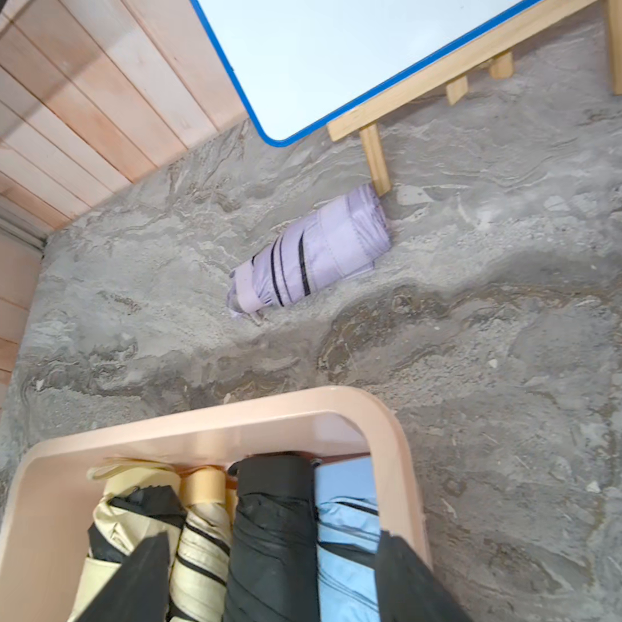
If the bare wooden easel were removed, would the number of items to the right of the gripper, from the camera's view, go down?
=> Yes.
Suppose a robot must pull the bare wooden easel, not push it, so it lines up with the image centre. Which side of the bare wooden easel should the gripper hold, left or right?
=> Left.
